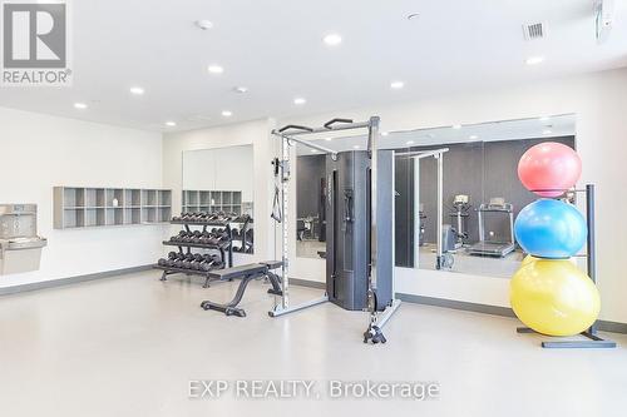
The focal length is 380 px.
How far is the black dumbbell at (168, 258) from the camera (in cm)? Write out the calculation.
Opposite edges: (158, 265), (177, 253)
True size ≈ 42.3 cm
Size in the image = √((177 − 158)² + (265 − 253)²) = 22 px
Depth = focal length × true size / size in the image = 380 × 42.3 / 22 = 730.6 cm
